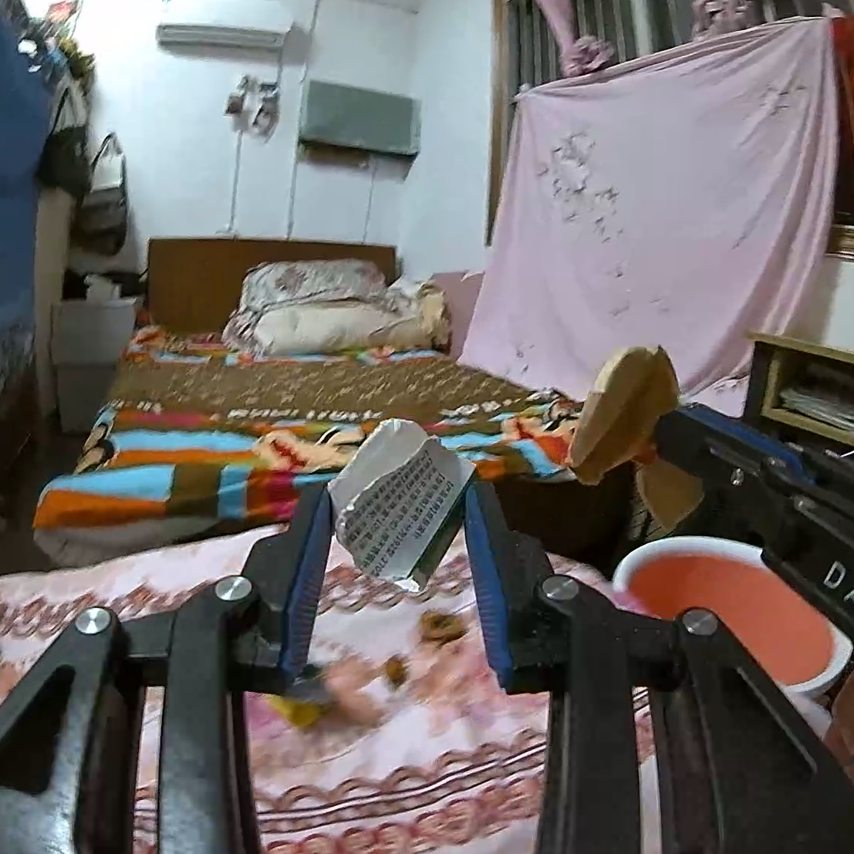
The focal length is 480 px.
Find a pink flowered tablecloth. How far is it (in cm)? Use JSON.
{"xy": [418, 776], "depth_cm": 16.4}
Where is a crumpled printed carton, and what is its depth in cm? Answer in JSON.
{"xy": [397, 515], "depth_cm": 10.3}
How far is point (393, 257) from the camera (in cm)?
280.2
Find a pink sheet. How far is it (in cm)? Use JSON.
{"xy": [656, 214], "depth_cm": 123.9}
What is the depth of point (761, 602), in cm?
38.2
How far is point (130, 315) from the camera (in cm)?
189.1
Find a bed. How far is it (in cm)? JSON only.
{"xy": [287, 421], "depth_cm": 109.7}
